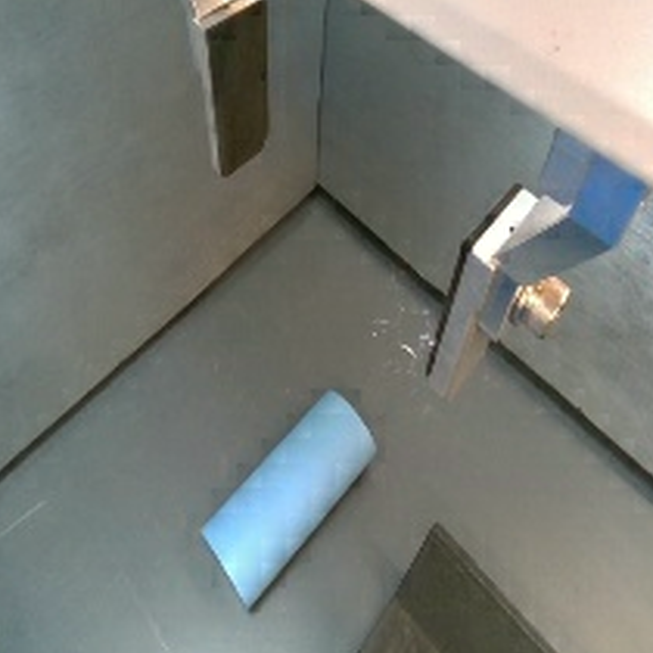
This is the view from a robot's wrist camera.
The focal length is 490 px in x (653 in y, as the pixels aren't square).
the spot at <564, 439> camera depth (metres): 0.317
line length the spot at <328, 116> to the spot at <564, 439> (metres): 0.253
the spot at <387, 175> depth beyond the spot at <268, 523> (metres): 0.121
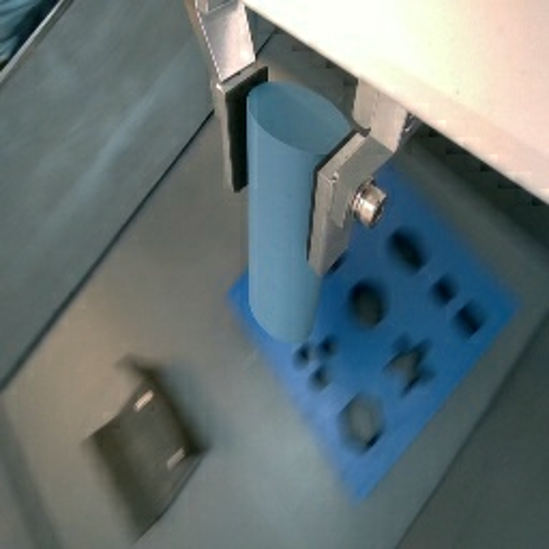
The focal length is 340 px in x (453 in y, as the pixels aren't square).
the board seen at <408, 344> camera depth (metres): 0.360
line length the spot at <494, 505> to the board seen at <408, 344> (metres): 0.134
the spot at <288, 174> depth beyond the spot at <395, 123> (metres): 0.031
